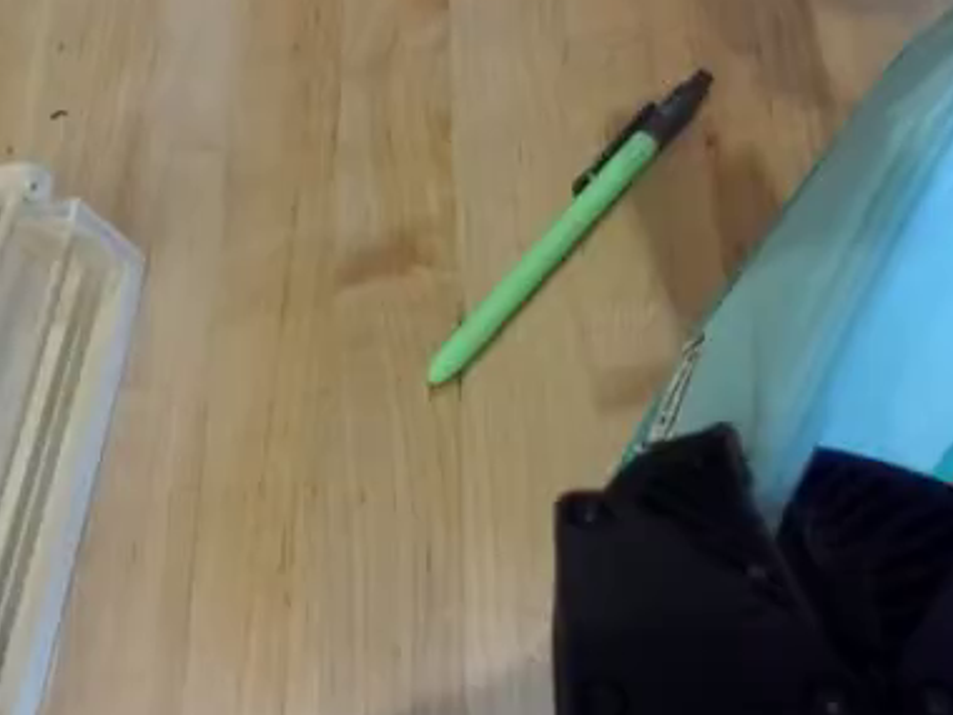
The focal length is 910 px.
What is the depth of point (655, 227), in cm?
31.4
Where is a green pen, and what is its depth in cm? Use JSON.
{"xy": [660, 119], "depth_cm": 31.9}
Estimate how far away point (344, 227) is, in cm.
34.1
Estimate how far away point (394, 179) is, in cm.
34.4
